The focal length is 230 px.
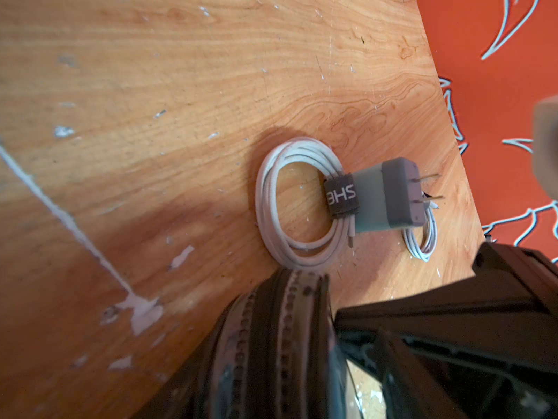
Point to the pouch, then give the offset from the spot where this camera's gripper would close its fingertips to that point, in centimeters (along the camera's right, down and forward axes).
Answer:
(280, 345), offset (-0.9, -1.2, -2.8)

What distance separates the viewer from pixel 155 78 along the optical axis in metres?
0.09

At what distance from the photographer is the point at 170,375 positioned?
83mm

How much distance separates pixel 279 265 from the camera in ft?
0.38

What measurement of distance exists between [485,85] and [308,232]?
1.827 ft

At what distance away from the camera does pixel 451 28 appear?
0.43 meters

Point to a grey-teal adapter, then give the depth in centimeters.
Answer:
(390, 195), 13.9 centimeters

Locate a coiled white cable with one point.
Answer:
[299,202]

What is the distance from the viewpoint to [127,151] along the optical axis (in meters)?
0.08

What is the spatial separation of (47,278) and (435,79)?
18.87 inches

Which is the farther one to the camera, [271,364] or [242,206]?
[242,206]

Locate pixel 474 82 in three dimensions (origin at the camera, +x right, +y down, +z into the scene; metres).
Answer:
(0.404, -0.244, 0.437)

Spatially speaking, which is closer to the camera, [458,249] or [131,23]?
[131,23]

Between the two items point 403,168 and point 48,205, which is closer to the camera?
point 48,205

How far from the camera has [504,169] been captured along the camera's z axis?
459 mm

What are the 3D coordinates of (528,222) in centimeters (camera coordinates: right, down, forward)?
(55.4, 2.7, 46.7)

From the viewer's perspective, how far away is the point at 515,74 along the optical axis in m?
0.39

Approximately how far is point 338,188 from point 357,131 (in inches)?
2.73

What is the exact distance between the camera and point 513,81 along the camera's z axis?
399 mm

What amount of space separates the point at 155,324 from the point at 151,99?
0.243 ft
